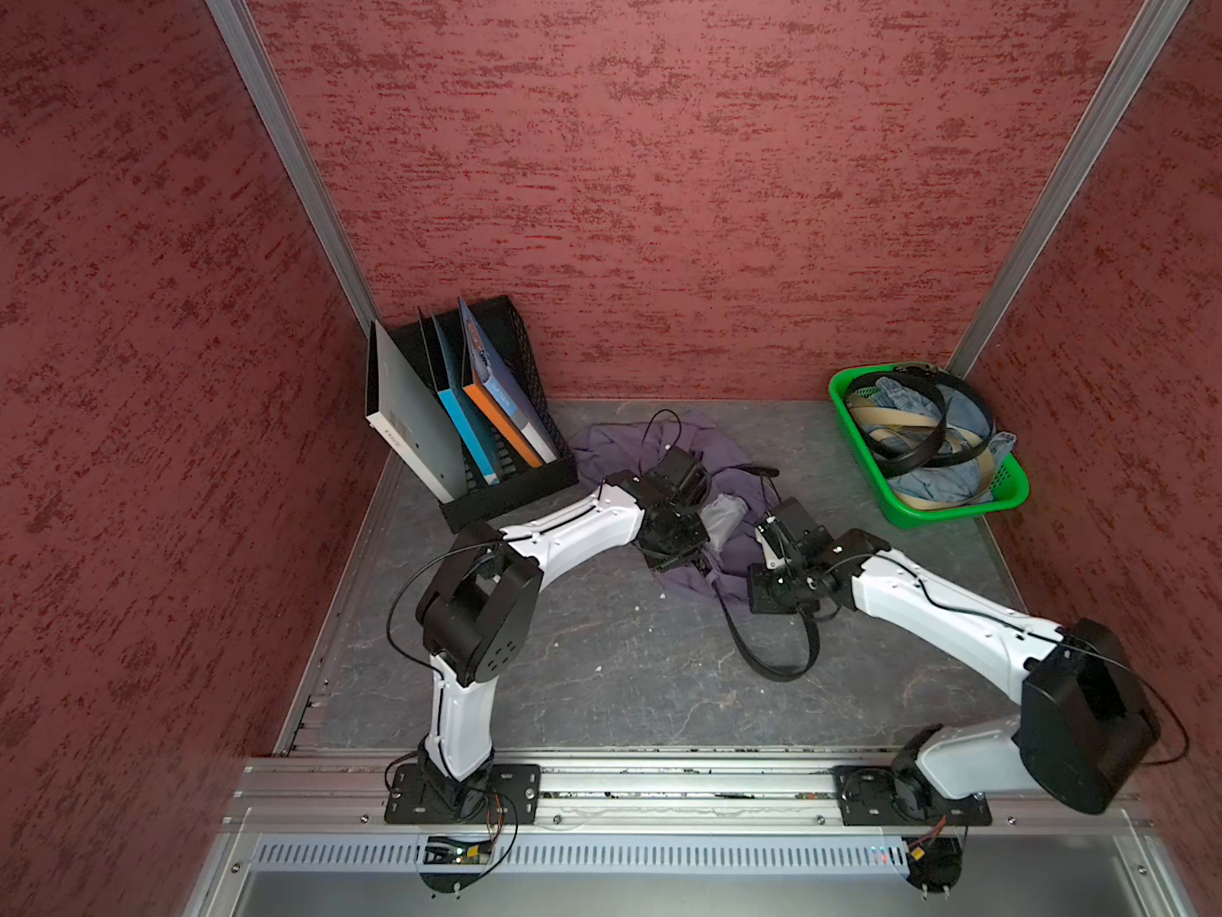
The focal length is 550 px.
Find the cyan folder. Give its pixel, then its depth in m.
(467, 415), 0.864 m
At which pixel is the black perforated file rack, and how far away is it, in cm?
(478, 358), 88.0 cm
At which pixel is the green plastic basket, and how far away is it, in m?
(1009, 486), 1.012 m
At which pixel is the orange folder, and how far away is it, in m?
(492, 416), 0.896 m
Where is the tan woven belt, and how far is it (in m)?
(858, 405), 1.147 m
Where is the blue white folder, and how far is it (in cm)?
(489, 364), 85.1 cm
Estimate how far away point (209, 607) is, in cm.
70.8
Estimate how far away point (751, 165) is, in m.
0.862
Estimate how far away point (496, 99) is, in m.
0.794
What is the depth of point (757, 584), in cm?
76.8
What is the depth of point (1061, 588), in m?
0.906
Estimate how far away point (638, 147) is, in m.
0.842
